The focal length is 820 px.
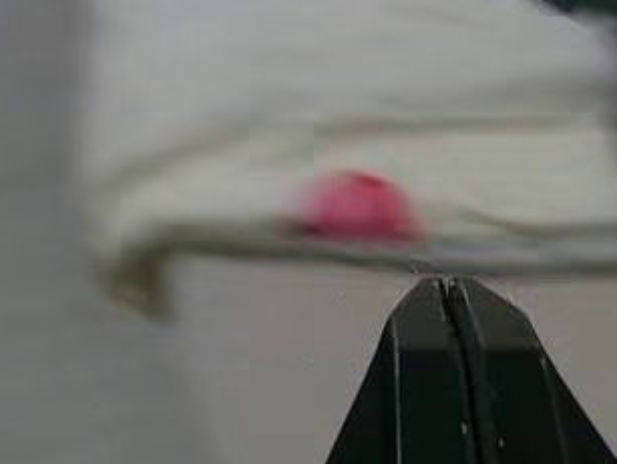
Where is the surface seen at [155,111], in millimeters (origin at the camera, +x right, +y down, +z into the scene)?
(-77, -61, 424)

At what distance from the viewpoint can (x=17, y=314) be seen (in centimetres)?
90.1

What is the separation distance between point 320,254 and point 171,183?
8.4cm

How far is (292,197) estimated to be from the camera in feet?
1.25

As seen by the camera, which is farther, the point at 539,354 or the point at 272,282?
the point at 272,282

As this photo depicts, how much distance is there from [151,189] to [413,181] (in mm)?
142

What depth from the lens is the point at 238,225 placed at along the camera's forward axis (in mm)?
402

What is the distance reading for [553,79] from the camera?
0.35m

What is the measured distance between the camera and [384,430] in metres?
0.08

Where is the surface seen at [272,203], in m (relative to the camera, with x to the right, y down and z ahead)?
(-0.016, -0.013, 0.386)

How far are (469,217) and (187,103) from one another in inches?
6.12

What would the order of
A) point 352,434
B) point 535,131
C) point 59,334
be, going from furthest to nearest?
point 59,334, point 535,131, point 352,434

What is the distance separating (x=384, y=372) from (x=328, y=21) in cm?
32.5

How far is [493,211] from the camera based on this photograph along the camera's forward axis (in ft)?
1.14

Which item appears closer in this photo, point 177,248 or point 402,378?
point 402,378

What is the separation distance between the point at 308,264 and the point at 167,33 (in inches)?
5.58

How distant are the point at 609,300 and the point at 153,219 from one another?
226 mm

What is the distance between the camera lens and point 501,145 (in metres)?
0.35

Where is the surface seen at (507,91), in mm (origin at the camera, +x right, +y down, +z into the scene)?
(88, -62, 355)

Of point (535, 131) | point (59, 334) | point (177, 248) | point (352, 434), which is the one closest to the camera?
point (352, 434)

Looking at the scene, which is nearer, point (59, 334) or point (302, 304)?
point (302, 304)

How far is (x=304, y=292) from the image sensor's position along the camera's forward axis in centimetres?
39.9

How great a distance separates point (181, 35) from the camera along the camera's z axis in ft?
1.39
